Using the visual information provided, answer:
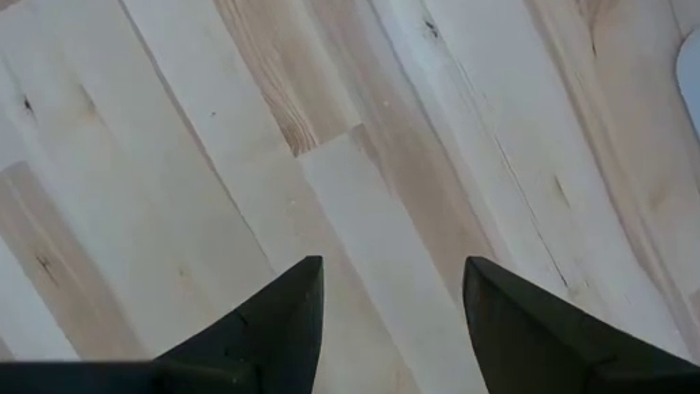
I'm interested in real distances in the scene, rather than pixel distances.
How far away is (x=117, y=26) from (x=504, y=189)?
23.0 centimetres

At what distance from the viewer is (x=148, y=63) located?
0.240 m

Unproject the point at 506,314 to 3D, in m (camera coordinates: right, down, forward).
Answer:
(0.029, 0.022, 0.081)

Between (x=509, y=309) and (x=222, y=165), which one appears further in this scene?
(x=222, y=165)

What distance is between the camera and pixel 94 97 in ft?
0.794

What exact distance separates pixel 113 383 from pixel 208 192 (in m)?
0.222

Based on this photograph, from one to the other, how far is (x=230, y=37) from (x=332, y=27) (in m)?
0.055

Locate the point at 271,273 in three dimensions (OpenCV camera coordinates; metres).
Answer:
(-0.045, 0.044, 0.254)

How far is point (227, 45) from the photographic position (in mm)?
239

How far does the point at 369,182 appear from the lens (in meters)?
0.248

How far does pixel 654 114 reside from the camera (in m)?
0.241

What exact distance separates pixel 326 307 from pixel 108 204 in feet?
0.450

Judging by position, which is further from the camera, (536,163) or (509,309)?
(536,163)

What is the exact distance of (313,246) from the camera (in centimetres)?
25.2

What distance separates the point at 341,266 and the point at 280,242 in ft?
0.123

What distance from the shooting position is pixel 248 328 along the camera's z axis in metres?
0.068

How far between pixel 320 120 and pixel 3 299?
21.2 centimetres

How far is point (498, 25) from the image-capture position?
0.237 metres

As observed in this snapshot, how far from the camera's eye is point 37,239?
25.1 cm

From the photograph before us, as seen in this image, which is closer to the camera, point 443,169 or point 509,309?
point 509,309

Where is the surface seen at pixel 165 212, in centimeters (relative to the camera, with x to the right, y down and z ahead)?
(-10.4, 0.9, 24.9)
